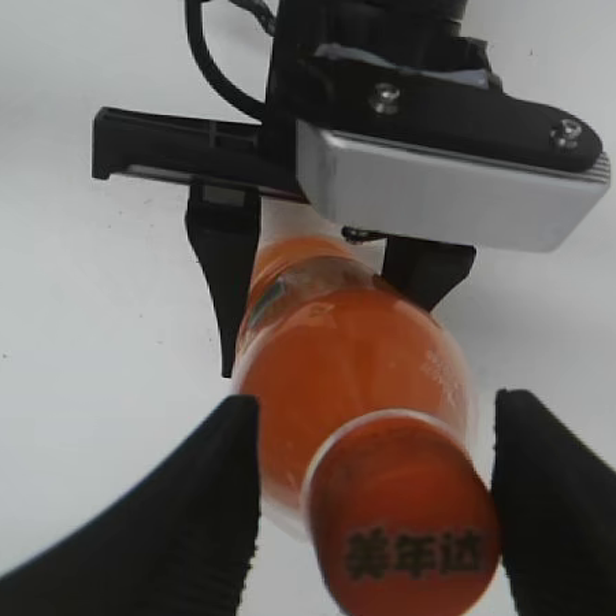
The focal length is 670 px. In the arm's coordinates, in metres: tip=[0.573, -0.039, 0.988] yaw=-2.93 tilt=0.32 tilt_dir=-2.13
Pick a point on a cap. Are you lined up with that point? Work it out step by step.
Cap: pixel (401, 542)
Spot straight below the gripper: (381, 445)
Offset right in the picture ≈ -0.002 m
Offset up in the picture ≈ -0.008 m
Picture right, in the arm's axes = (cos(yaw), sin(yaw)) = (cos(-2.93), sin(-2.93)) = (-0.978, -0.210)
Picture up, in the arm's axes = (-sin(yaw), cos(yaw)) = (0.210, -0.978)
Move = offset right * picture right + offset up * picture up = -0.002 * (-0.978, -0.210) + (-0.008) * (0.210, -0.978) = (0.000, 0.008) m
Target = tip + move = (0.573, -0.039) + (0.000, 0.008) = (0.573, -0.031) m
Distance to move = sqrt(0.000^2 + 0.008^2) = 0.008 m
Lined up (within 0.02 m)? 0.008 < 0.02, so yes
